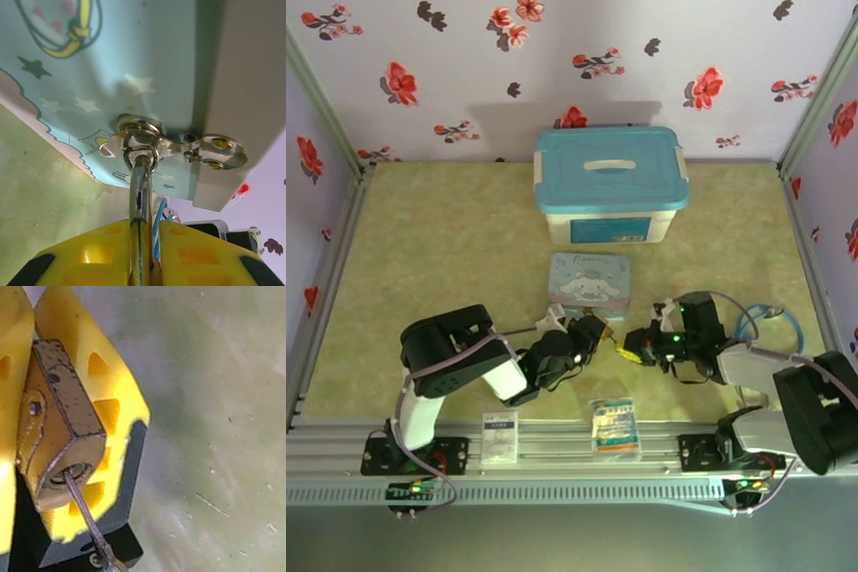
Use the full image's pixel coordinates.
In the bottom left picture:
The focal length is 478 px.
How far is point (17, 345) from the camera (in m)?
0.09
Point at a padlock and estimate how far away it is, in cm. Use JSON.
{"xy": [55, 425], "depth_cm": 9.2}
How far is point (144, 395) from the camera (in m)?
0.17
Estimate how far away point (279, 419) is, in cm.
11.3
